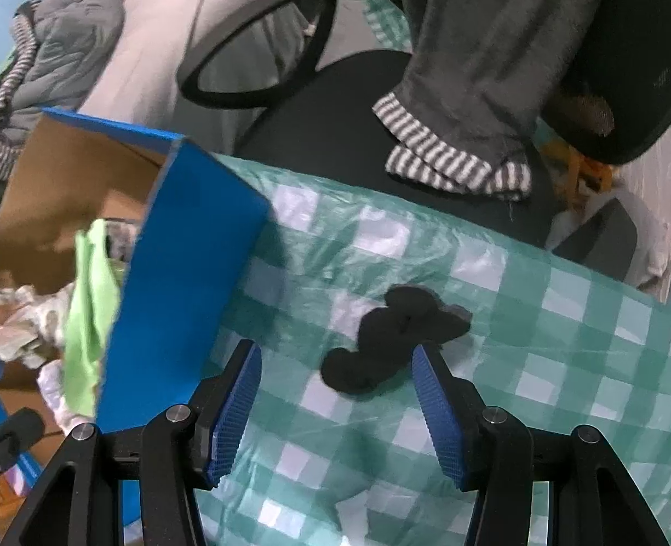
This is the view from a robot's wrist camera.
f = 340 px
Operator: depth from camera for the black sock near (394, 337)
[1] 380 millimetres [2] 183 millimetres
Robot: [2] 183 millimetres
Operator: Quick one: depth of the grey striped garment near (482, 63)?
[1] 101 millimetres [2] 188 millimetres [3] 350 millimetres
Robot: [3] 350 millimetres
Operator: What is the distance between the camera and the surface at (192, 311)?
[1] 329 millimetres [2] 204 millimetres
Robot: [2] 204 millimetres
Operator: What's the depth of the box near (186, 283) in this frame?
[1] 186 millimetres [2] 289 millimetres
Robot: [1] 186 millimetres
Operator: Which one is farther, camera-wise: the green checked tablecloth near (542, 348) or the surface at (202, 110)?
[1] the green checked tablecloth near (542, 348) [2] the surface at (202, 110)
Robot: [2] the surface at (202, 110)
